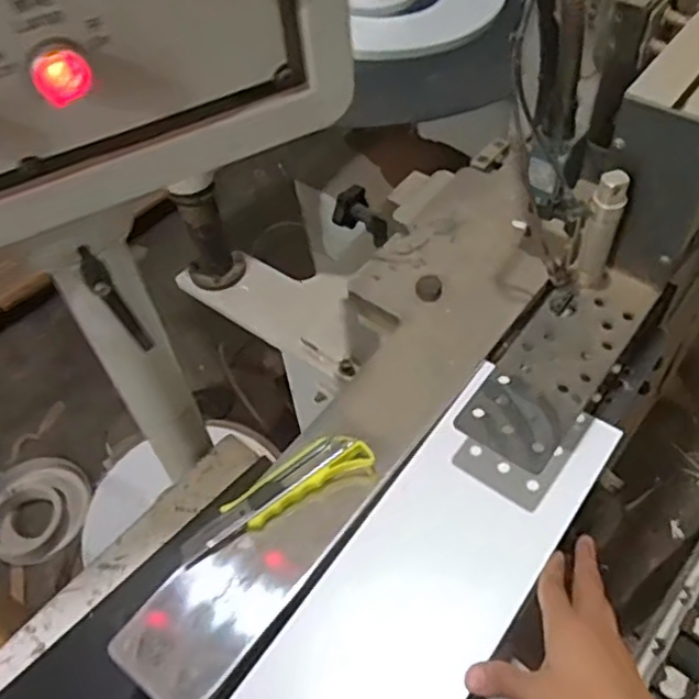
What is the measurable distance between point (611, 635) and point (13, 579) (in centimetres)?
139.1

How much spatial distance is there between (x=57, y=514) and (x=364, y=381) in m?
1.199

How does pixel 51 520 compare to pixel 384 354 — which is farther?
pixel 51 520

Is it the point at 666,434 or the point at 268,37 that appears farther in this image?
the point at 666,434

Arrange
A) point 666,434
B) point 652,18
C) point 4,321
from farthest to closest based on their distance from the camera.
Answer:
point 4,321, point 666,434, point 652,18

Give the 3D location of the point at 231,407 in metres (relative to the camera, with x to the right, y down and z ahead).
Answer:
(-0.270, 0.132, 1.602)

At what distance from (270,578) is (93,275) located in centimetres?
27.4

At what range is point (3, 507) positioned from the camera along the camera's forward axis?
1619 millimetres

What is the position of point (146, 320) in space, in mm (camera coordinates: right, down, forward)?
(-176, -25, 609)

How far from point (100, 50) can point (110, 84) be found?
20 millimetres

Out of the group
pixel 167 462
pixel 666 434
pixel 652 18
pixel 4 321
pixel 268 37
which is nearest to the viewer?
pixel 268 37

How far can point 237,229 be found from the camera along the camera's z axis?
6.988 ft

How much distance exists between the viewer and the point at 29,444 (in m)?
1.703

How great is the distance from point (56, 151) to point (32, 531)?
1.385 metres

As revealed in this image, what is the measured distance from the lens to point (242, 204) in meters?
2.108

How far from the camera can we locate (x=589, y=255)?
62.0 centimetres

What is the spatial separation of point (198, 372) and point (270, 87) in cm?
143.7

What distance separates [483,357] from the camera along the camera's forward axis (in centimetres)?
67.9

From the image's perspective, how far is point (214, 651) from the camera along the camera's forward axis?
52.6 centimetres

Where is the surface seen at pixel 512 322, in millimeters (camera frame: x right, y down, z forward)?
(162, -27, 693)

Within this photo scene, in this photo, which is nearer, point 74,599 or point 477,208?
point 74,599

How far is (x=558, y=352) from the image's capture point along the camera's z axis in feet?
1.995

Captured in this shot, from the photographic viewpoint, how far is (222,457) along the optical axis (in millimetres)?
743
